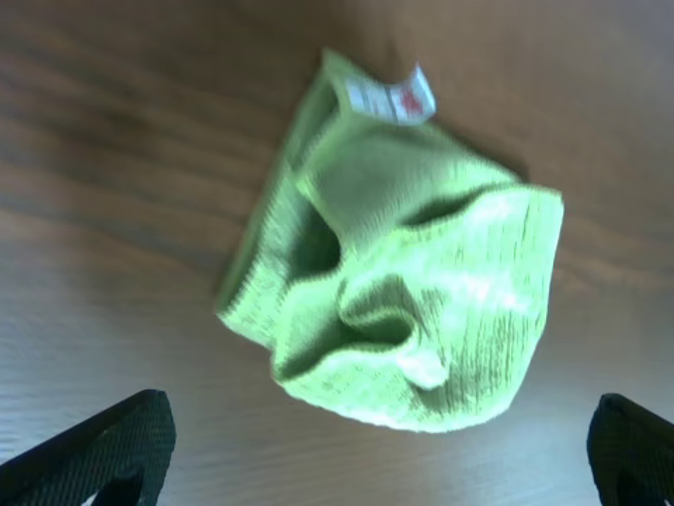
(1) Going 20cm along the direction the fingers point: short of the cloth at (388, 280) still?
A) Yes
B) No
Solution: B)
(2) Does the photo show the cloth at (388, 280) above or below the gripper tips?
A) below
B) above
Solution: B)
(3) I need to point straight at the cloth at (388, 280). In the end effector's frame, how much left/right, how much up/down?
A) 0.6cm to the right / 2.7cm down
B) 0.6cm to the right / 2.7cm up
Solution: A)
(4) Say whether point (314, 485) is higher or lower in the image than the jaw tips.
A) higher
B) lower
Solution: B)
